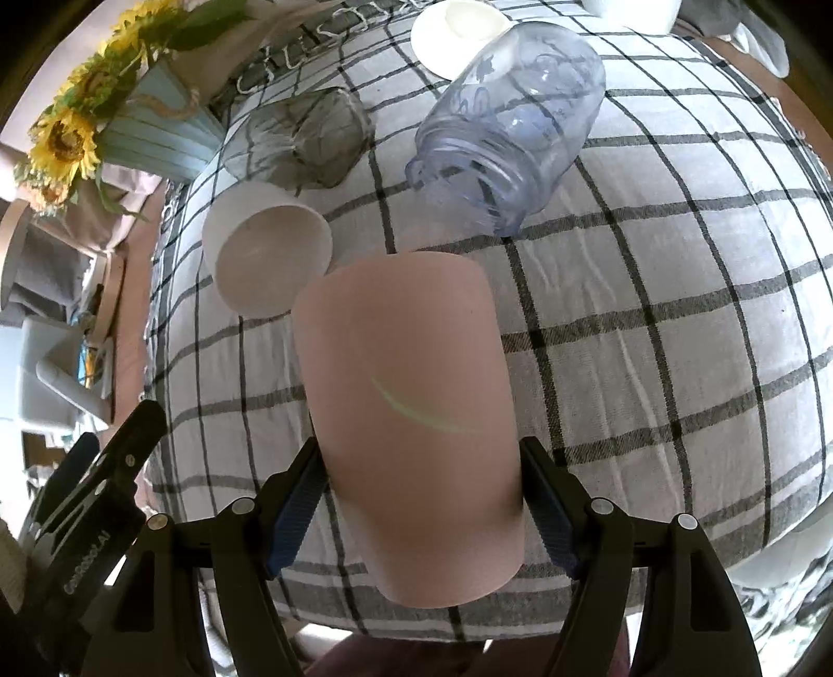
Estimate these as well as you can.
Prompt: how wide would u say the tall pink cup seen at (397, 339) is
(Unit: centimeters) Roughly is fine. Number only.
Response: 6

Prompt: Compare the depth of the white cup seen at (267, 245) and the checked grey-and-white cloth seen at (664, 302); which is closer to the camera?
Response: checked grey-and-white cloth

